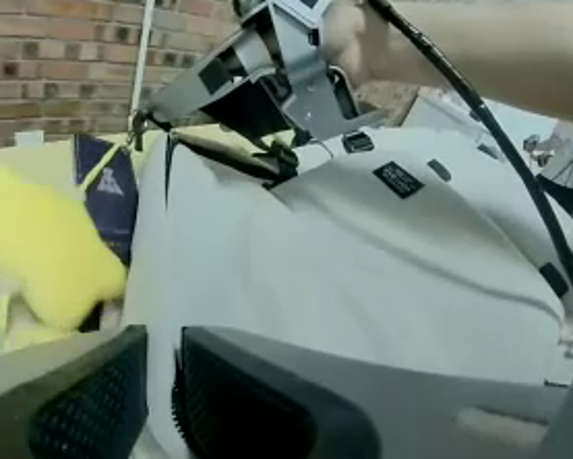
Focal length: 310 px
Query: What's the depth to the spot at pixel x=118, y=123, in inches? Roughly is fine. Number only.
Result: 34
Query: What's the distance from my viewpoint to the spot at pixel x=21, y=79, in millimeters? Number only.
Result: 539
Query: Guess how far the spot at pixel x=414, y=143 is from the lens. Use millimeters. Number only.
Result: 398
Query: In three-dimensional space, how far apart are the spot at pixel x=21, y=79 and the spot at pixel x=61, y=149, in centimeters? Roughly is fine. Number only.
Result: 58
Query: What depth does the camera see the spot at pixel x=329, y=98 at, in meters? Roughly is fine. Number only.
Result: 0.23
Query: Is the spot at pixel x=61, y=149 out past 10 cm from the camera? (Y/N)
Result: Y
